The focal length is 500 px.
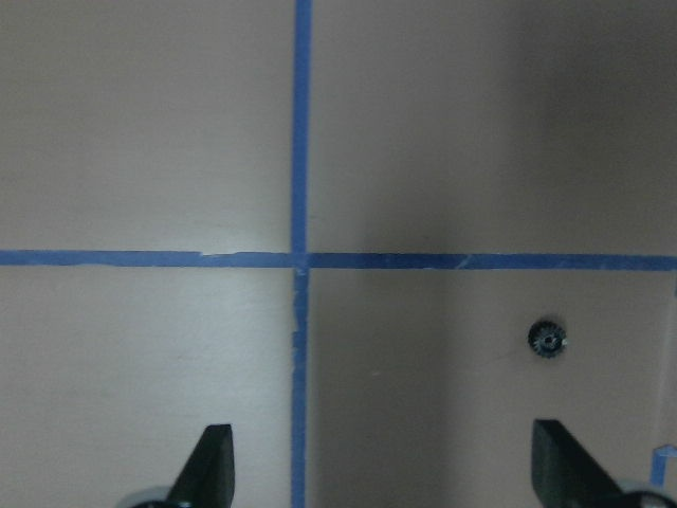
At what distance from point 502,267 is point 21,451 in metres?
0.35

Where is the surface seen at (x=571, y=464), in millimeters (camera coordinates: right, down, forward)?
(51, 48, 112)

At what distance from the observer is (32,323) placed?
0.33 m

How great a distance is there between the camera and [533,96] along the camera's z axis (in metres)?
0.30

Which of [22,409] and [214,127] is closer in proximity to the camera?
[214,127]

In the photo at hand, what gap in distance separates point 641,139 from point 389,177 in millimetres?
154

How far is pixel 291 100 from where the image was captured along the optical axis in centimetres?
30.0

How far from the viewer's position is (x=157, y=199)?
314 millimetres

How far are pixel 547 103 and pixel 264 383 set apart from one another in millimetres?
253

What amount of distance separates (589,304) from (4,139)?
1.264 ft

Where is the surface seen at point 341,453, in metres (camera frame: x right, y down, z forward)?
(-0.004, 0.139, 0.343)

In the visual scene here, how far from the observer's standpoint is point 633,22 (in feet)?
0.94

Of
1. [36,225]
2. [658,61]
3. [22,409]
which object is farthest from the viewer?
[22,409]

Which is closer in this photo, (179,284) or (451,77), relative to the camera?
(451,77)

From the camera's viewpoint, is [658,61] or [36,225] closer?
[658,61]

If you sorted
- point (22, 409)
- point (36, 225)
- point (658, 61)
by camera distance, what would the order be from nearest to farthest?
point (658, 61) < point (36, 225) < point (22, 409)

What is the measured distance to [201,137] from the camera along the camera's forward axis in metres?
0.31

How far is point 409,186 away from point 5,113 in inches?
10.02

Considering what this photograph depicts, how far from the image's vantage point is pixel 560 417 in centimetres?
33.5

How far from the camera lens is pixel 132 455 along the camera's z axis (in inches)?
13.60

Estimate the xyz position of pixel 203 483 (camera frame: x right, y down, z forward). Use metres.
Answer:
(-0.032, 0.051, 0.110)

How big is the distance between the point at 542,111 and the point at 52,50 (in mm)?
297

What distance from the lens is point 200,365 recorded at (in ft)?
1.09
